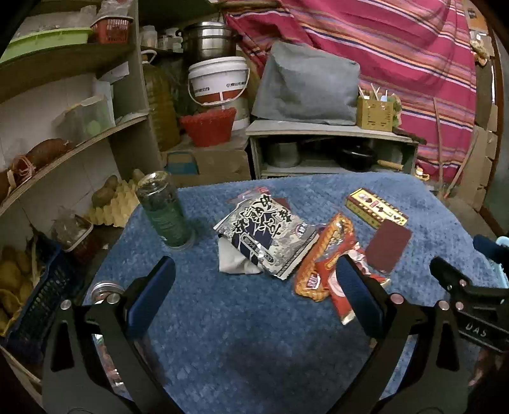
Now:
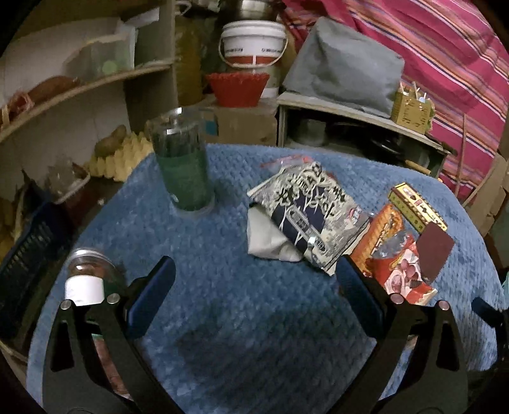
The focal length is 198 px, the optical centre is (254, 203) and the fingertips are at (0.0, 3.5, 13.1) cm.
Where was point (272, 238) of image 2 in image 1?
[234, 258]
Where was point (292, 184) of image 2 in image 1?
[244, 216]
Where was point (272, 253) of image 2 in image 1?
[238, 269]
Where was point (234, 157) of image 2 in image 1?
[208, 196]
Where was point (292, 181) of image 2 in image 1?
[244, 213]
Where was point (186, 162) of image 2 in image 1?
[165, 212]
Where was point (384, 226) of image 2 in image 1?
[333, 234]
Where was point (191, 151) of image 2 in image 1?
[168, 203]
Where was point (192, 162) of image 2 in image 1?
[170, 211]
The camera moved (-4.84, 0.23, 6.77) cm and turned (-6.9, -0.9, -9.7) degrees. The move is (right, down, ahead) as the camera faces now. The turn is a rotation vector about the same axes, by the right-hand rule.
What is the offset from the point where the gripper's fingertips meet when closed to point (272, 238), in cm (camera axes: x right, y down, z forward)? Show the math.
Same point in image 1: (234, 258)
Lens distortion: small
Corrected for the turn = (234, 258) rotated by (6.9, 0.9, 9.7) degrees = (231, 229)
Parallax in x = 231 - 272 = -41 px
Pixels from centre = 231 - 254 = -23 px
Depth = (focal length · move right - pixels from centre · move ahead) / parallax = (198 · (-4.84) - (-23) · 6.77) / (-41) = (-958.32 - (-155.71)) / (-41) = -802.61 / (-41) = 19.6 cm
Right of the camera = (x - centre x) · depth / focal length = (272 - 254) · 19.6 / 198 = 1.8 cm
Down from the camera = (y - centre y) · depth / focal length = (238 - 203) · 19.6 / 198 = 3.5 cm
From the fingertips = (right, down, depth) - fingertips = (1.8, 3.5, 19.6) - (0.0, 3.5, 13.1) = (1.8, 0.0, 6.5) cm
Between the fingers? no
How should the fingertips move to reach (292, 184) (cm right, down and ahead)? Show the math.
Same point in image 1: (244, 216)
Lens distortion: small
Corrected for the turn = (244, 216) rotated by (6.9, 0.9, 9.7) degrees = (247, 191)
Parallax in x = 247 - 292 = -45 px
Pixels from centre = 247 - 254 = -7 px
Depth = (focal length · move right - pixels from centre · move ahead) / parallax = (198 · (-4.84) - (-7) · 6.77) / (-45) = (-958.32 - (-47.39)) / (-45) = -910.93 / (-45) = 20.2 cm
Right of the camera = (x - centre x) · depth / focal length = (292 - 254) · 20.2 / 198 = 3.9 cm
Down from the camera = (y - centre y) · depth / focal length = (184 - 203) · 20.2 / 198 = -1.9 cm
From the fingertips = (right, down, depth) - fingertips = (3.9, -1.9, 20.2) - (0.0, 3.5, 13.1) = (3.9, -5.4, 7.1) cm
Between the fingers? no
